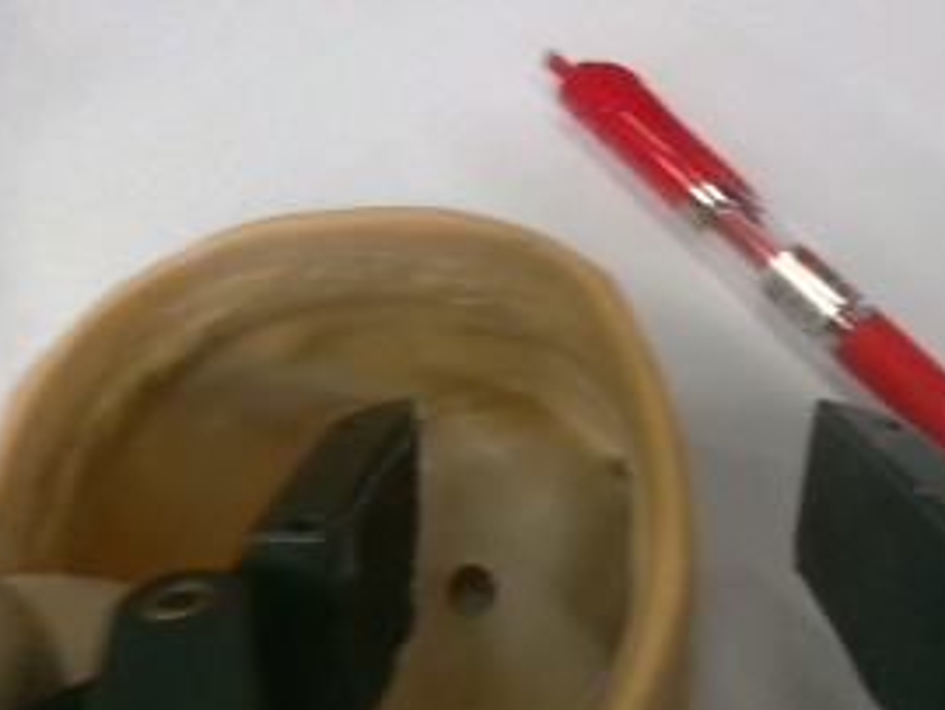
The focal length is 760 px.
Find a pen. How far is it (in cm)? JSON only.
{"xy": [610, 99], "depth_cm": 16.9}
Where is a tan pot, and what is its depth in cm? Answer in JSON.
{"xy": [327, 313], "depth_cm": 10.0}
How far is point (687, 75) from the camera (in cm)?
17.7
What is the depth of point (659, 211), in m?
0.167
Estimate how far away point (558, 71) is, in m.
0.179
